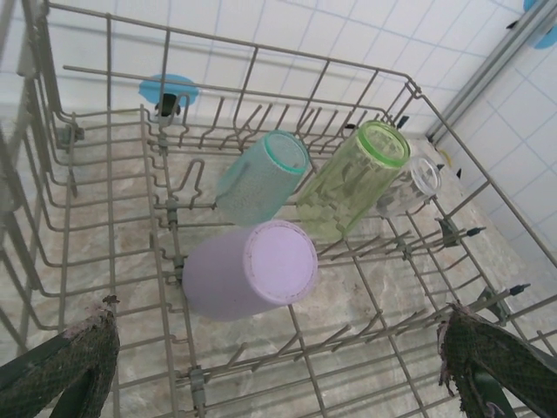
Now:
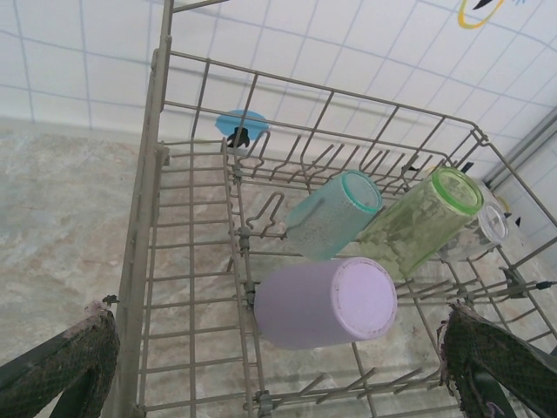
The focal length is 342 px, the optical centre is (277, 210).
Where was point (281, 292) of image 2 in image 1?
[203, 264]
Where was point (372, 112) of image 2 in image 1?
[309, 70]
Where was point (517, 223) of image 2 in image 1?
[458, 175]
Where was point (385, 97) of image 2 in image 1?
[320, 52]
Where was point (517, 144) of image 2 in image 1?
[455, 96]
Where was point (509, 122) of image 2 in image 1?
[446, 74]
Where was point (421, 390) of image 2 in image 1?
[360, 345]
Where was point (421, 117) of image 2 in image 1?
[359, 73]
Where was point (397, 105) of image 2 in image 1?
[328, 60]
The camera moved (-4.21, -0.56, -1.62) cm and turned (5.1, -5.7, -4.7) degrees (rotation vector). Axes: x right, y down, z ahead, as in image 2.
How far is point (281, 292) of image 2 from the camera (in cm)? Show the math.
In image 1: (203, 264)
Lens distortion: small
Corrected for the turn = (203, 264) rotated by (-5.1, 5.7, 4.7) degrees = (232, 290)
Shift in x = 232 - 281 = -49 px
Pixels from centre = 232 - 277 = -45 px
Depth = (focal length * move right - pixels from centre * move ahead) / shift = (342 * (-4.21) - (-45) * (-1.62)) / (-49) = (-1439.82 - 72.9) / (-49) = -1512.72 / (-49) = 30.9 cm
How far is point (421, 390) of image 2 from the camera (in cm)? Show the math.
In image 1: (360, 345)
Lens distortion: small
Corrected for the turn = (360, 345) rotated by (-5.1, 5.7, 4.7) degrees = (388, 395)
Shift in x = 388 - 421 = -33 px
Pixels from centre = 388 - 277 = 111 px
Depth = (focal length * move right - pixels from centre * move ahead) / shift = (342 * (-4.21) - 111 * (-1.62)) / (-33) = (-1439.82 - (-179.82)) / (-33) = -1260 / (-33) = 38.2 cm
